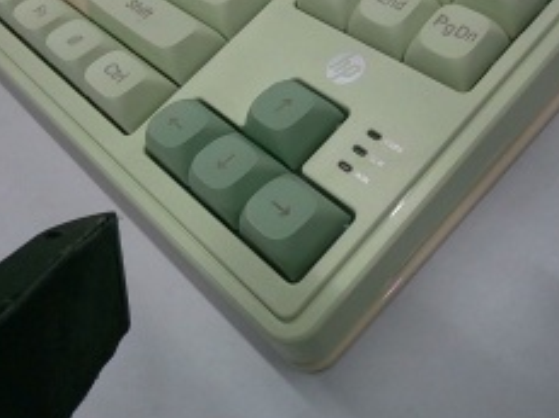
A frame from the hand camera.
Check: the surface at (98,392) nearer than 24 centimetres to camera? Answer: Yes
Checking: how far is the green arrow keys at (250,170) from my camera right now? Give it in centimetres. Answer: Estimated at 12 centimetres.
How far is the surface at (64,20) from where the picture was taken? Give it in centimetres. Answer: The camera is 16 centimetres from the surface at (64,20).
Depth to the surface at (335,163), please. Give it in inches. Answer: 5 inches or so.
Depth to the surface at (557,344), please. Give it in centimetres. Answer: Its depth is about 11 centimetres.
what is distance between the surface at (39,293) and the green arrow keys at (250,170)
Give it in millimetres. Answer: approx 54 millimetres
